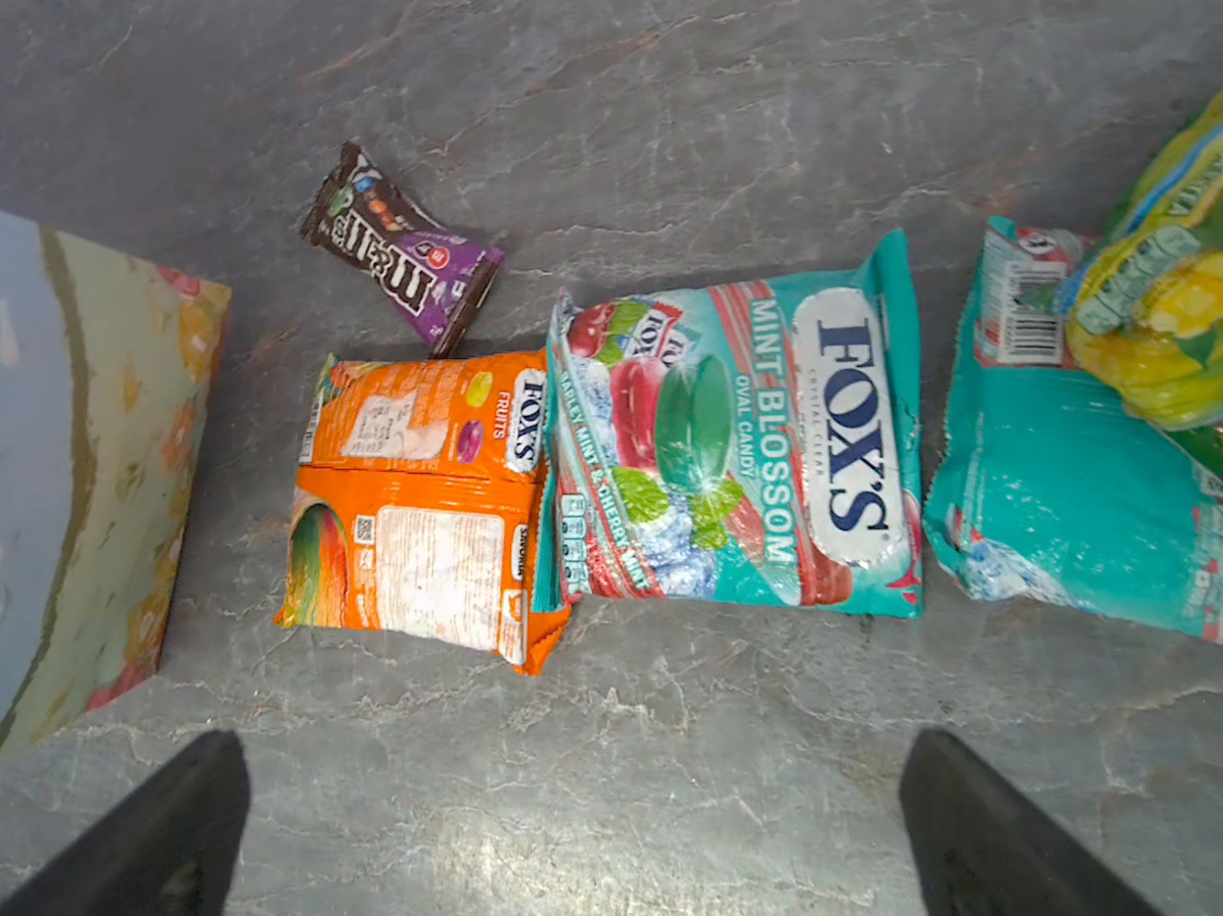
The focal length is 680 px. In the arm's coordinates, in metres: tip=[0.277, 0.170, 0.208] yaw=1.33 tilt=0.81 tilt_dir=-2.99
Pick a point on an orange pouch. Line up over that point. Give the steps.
Orange pouch: pixel (417, 544)
Going straight down, the gripper lands at: (755, 656)
Offset right in the picture: about -0.136 m
Offset up in the picture: about 0.041 m
Picture right, in the arm's axes = (cos(yaw), sin(yaw)) = (cos(1.33), sin(1.33)) = (0.238, 0.971)
Picture up, in the arm's axes = (-sin(yaw), cos(yaw)) = (-0.971, 0.238)
Move = offset right * picture right + offset up * picture up = -0.136 * (0.238, 0.971) + 0.041 * (-0.971, 0.238) = (-0.072, -0.122) m
New position = tip + move = (0.277, 0.170) + (-0.072, -0.122) = (0.205, 0.048) m
Length of the move = sqrt((-0.072)^2 + (-0.122)^2) = 0.142 m
Lined up to begin with (within 0.02 m)? 0.142 >= 0.02, so no
